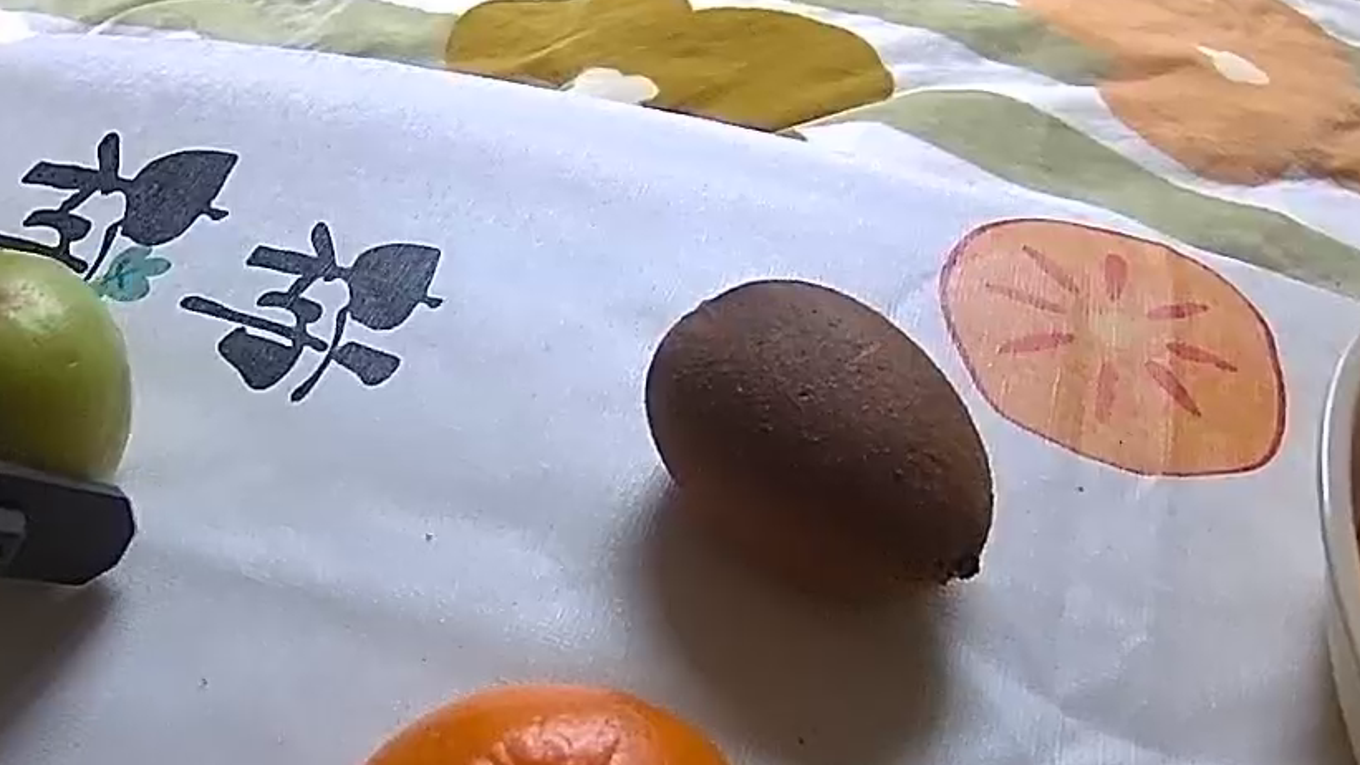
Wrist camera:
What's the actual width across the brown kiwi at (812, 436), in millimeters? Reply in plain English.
The brown kiwi at (812, 436) has a width of 63 millimeters.
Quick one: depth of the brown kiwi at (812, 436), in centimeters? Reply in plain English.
The z-distance from the camera to the brown kiwi at (812, 436) is 18.8 centimeters.
